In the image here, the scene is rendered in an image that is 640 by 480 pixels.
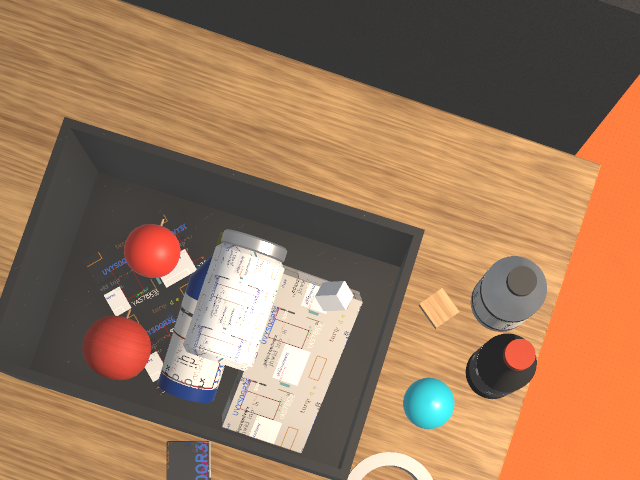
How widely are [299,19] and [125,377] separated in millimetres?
617

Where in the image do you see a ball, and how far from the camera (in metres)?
[428,403], 1.683 metres

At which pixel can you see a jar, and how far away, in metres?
(236, 300), 1.560 metres

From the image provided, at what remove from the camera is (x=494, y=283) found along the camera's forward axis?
161.8 centimetres

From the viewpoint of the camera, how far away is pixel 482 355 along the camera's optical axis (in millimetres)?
1604

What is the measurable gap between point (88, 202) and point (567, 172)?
1.804ft

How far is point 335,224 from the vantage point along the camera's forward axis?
1.625 m

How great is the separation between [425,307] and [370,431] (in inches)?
5.97

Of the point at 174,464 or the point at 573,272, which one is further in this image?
the point at 573,272

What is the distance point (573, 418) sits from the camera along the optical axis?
2.542 m

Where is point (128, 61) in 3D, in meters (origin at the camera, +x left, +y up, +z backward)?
(0.222, 0.207, -1.800)

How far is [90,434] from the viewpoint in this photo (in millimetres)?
1730

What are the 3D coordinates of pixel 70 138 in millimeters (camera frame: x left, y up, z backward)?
(254, 103, -1579)

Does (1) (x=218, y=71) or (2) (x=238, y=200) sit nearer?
(2) (x=238, y=200)

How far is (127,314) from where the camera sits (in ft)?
5.509

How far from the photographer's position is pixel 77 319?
1747 millimetres

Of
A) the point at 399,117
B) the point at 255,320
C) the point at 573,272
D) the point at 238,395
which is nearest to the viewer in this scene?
the point at 255,320

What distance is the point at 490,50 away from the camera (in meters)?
1.910

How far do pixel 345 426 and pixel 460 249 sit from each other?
24.0 cm
